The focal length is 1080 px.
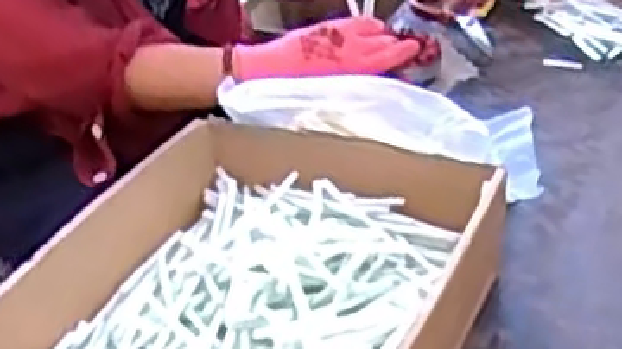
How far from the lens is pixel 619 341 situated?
701 mm

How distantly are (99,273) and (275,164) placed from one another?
0.17 metres

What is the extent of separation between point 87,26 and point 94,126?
95 millimetres

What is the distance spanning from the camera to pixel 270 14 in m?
1.63

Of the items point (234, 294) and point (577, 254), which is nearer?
point (234, 294)

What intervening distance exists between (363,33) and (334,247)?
34.9 cm

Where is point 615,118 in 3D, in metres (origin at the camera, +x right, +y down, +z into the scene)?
(0.286, -0.053, 1.001)

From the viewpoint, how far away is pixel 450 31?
1184 millimetres

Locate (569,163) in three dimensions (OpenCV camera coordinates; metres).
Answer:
(0.223, -0.010, 0.921)

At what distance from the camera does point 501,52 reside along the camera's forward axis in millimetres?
1142

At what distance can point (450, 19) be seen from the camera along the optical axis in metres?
1.20

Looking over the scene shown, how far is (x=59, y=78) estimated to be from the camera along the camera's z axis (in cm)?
104.8

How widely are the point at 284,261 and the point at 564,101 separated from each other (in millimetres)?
423

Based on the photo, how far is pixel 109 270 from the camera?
0.72 meters

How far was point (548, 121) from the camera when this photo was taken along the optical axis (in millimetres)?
991

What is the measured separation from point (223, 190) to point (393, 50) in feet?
0.98

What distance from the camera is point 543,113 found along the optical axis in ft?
3.30

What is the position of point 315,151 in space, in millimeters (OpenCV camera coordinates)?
(4, -17, 820)

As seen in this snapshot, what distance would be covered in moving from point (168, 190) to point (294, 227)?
0.323ft
